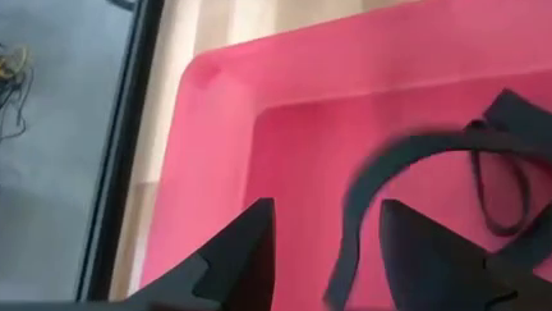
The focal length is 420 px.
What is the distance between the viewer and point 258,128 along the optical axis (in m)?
0.30

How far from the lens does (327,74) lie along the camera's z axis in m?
0.26

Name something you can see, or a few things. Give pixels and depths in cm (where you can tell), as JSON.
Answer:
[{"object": "blurred black band", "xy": [391, 160]}, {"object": "bin", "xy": [224, 129], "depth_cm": 28.8}]

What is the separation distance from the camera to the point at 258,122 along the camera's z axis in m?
0.30

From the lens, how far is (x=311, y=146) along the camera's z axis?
27.2 cm

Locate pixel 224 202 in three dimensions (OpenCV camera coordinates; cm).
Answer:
(-3.4, 3.1, 28.0)

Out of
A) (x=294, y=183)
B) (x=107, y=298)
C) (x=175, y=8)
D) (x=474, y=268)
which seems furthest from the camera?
(x=175, y=8)

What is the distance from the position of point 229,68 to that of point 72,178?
1.89m

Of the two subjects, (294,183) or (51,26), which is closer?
(294,183)

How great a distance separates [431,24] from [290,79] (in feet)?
0.32

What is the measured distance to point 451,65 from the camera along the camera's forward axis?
225 millimetres

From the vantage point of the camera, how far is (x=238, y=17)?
1.152ft

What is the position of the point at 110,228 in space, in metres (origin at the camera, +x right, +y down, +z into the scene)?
(-0.134, 0.059, 0.342)

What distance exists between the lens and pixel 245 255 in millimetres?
74

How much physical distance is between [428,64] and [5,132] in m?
2.70

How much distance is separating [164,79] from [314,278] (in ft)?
0.76

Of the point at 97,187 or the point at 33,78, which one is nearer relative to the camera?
the point at 97,187

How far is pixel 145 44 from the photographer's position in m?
0.40
